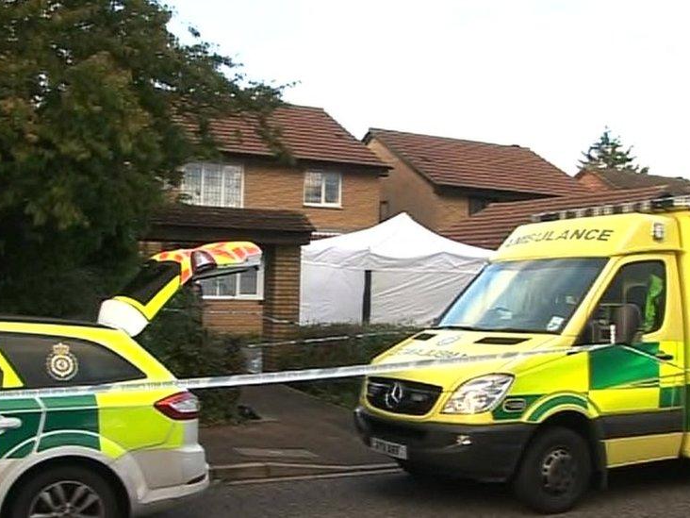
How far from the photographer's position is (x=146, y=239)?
1508cm

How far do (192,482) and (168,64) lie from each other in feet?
15.6

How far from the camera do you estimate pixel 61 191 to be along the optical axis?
28.5 feet

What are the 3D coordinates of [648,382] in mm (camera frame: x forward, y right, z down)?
(8783, 2466, 1005)

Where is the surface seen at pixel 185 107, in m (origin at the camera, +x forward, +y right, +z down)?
(11.40, -1.68, -1.59)

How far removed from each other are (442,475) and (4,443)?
3.52m

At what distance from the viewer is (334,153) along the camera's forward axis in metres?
30.1

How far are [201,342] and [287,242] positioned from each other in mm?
4188

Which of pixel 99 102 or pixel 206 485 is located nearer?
pixel 206 485

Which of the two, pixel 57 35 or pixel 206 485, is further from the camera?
pixel 57 35

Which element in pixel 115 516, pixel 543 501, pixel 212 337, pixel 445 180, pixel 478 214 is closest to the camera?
pixel 115 516

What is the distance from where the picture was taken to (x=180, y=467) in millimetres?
6931

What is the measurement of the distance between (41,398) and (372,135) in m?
32.3

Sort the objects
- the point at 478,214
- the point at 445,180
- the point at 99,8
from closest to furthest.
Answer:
the point at 99,8, the point at 478,214, the point at 445,180

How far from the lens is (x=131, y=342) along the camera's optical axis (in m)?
7.07

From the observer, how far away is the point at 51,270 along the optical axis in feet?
34.2

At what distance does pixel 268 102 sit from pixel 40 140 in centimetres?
378

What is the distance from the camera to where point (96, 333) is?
6.98m

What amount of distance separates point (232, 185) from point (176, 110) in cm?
1681

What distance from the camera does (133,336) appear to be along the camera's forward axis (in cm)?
779

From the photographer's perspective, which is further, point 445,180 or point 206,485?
point 445,180

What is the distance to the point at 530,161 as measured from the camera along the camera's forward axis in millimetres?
38744

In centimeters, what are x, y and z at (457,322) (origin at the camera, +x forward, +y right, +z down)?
(947, 99, 55)
